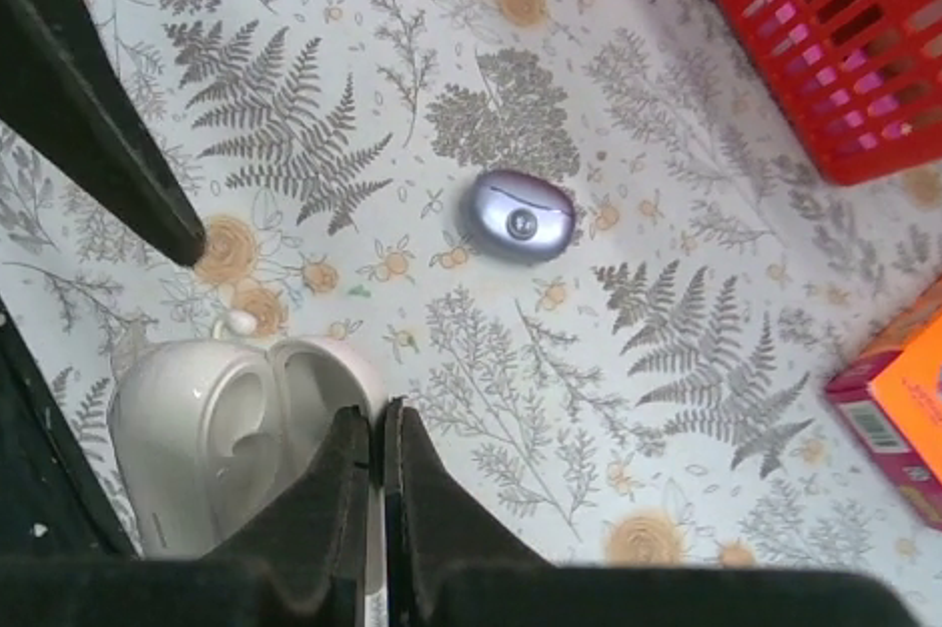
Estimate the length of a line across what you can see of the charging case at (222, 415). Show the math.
True size ≈ 4.3 cm
Opposite edges: (128, 490), (320, 339)
Size in pixels = sqrt((320 - 128)^2 + (490 - 339)^2) = 244 px
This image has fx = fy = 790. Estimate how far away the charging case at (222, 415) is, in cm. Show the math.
Depth = focal length * true size / size in pixels = 790 * 4.3 / 244 = 13.9 cm
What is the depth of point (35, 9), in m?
0.136
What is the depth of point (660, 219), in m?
0.472
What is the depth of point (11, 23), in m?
0.139
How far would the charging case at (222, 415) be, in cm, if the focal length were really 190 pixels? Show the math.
Depth = focal length * true size / size in pixels = 190 * 4.3 / 244 = 3.3 cm
